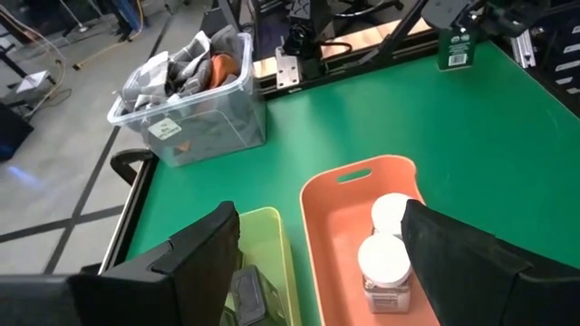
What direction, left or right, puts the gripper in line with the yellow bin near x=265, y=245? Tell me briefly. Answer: Confirmed: left.
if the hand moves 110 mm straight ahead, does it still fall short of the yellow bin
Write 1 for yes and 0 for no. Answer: 1
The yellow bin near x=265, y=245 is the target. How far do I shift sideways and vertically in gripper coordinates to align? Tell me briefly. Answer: You'd move 51 mm to the left and 196 mm down.
